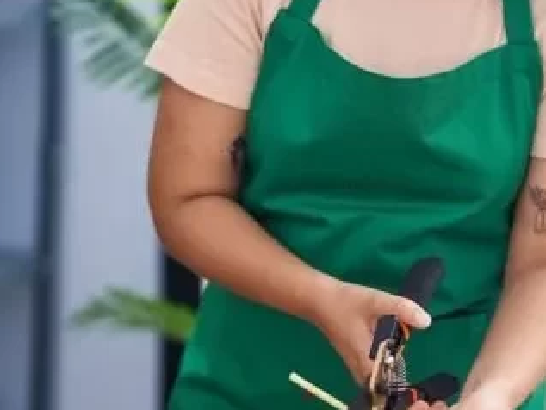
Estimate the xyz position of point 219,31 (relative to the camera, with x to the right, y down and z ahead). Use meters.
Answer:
(-0.06, -0.18, 2.30)

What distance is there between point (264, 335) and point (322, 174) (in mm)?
188

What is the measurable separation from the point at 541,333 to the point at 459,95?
261mm

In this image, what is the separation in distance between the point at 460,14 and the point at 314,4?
151mm

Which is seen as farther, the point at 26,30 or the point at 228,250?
the point at 26,30

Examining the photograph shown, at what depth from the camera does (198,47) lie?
7.51 feet

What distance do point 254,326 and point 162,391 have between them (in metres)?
1.82

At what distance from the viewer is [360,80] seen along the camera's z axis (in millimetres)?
2281

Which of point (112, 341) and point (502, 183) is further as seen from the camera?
point (112, 341)

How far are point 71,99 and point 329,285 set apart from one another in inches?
79.6

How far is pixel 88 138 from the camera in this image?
162 inches

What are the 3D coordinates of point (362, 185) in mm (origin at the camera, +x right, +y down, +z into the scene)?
(93, -21, 2318)

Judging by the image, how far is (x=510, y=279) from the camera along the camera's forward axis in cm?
228

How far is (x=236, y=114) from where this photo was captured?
2.31 metres

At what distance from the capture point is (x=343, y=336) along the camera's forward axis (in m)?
2.13

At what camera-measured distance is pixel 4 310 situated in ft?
13.9

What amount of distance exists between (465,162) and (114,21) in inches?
60.4

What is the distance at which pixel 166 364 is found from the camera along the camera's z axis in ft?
13.6

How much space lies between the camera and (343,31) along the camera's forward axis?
230 centimetres

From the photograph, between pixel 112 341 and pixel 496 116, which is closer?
pixel 496 116

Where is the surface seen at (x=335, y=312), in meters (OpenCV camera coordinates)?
(0.06, 0.10, 2.15)
